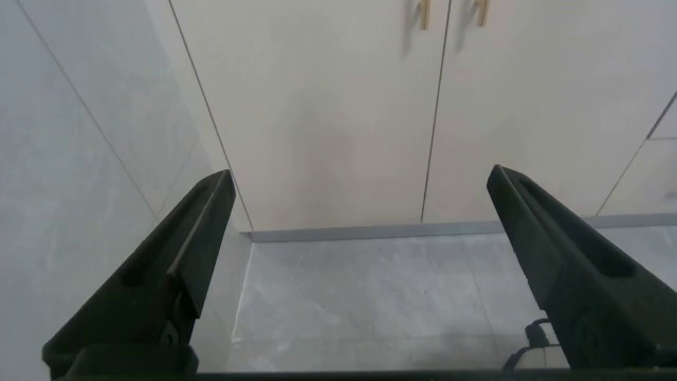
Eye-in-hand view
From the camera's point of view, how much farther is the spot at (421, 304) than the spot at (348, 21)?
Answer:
roughly 0.256 meters
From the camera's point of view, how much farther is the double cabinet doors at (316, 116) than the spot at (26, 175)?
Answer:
roughly 0.299 meters
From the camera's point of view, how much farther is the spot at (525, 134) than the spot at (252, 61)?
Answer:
roughly 0.102 meters
